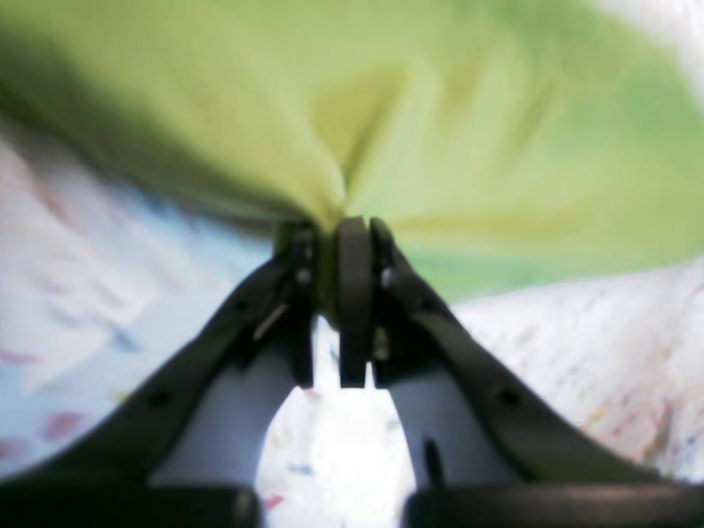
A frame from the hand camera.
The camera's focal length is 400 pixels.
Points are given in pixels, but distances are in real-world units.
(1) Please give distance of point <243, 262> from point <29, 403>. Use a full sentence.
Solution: A string stretched from point <243, 262> to point <29, 403> would measure 109 millimetres.
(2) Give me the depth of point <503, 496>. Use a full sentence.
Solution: The estimated depth of point <503, 496> from the camera is 39 millimetres.
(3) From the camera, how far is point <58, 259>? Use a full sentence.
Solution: Point <58, 259> has a depth from the camera of 168 millimetres.
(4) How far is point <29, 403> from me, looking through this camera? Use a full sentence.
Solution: The distance between the lens and point <29, 403> is 163 millimetres.
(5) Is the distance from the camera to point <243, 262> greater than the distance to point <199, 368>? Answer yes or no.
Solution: Yes
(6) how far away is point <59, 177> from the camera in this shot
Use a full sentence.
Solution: The z-distance from the camera to point <59, 177> is 168 millimetres.
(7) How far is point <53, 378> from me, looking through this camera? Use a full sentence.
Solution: Looking through the camera, point <53, 378> is about 167 millimetres away.
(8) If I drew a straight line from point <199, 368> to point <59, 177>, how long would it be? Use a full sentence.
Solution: Measured in 3D, the distance from point <199, 368> to point <59, 177> is 154 millimetres.
